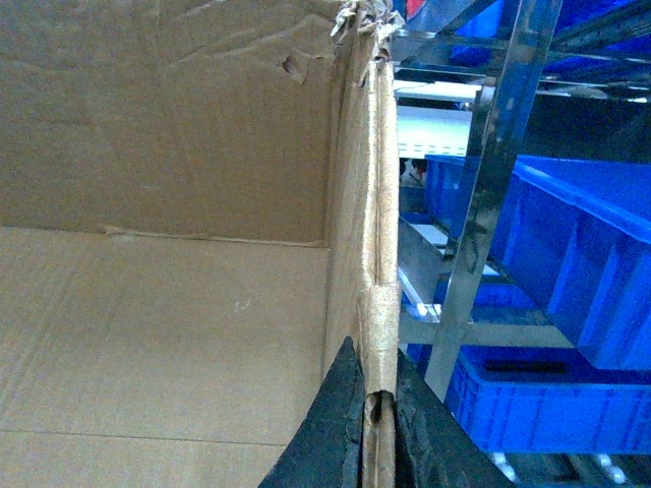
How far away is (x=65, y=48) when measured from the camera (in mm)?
195

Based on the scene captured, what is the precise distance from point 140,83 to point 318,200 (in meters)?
0.12

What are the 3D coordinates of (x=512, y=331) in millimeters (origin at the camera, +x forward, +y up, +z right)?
(616, -122, 272)

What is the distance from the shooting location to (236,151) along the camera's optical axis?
9.55 inches

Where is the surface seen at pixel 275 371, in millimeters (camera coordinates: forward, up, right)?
(263, -78, -37)

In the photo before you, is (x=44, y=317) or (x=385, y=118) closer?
(x=385, y=118)

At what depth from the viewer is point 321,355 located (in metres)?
0.27

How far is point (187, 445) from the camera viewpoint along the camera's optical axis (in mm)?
235

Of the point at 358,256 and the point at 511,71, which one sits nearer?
the point at 358,256

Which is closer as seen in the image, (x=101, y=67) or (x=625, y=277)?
(x=101, y=67)

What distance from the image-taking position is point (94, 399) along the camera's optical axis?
9.74 inches

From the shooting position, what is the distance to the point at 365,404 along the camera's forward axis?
74 mm

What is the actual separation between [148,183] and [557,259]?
0.45 metres

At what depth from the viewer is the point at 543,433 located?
79.9 cm

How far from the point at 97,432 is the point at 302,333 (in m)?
0.13

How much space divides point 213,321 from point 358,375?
0.22m

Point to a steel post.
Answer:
(488, 203)

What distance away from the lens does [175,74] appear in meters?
0.20
